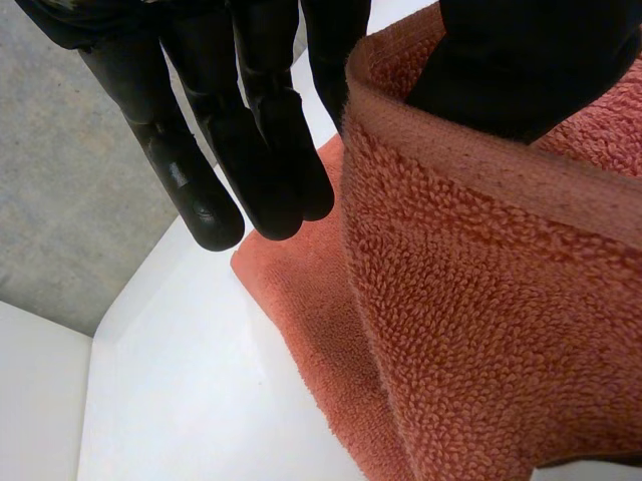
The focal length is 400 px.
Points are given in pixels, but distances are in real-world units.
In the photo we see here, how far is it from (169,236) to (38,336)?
213 millimetres

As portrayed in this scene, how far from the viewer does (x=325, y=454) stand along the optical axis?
0.567 ft

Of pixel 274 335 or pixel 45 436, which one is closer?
pixel 274 335

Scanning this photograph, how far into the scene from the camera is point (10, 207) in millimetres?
527

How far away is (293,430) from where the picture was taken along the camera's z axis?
0.194 meters

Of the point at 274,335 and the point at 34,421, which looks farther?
the point at 34,421

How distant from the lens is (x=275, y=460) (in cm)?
19.3

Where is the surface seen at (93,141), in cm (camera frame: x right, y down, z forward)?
(-31.9, -14.3, 54.6)

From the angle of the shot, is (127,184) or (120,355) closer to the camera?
(120,355)

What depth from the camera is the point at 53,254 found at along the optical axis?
56.5 centimetres

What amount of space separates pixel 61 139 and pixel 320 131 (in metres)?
0.379

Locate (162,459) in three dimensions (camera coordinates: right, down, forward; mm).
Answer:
(-111, 150, 270)

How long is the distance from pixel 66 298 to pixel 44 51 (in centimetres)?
34.1

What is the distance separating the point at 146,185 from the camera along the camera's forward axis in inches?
23.31

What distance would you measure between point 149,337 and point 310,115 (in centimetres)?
29.3

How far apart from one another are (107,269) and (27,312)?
0.117 m

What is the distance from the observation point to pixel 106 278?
606 mm

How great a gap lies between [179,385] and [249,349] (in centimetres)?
8.9

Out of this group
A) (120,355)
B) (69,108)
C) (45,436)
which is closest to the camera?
(45,436)

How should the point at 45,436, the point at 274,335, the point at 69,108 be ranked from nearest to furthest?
1. the point at 274,335
2. the point at 45,436
3. the point at 69,108

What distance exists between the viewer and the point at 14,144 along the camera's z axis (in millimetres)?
509

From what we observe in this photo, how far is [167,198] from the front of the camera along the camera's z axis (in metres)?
0.610

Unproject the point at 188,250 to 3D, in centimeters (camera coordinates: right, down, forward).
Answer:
(-16.2, 0.7, 47.5)
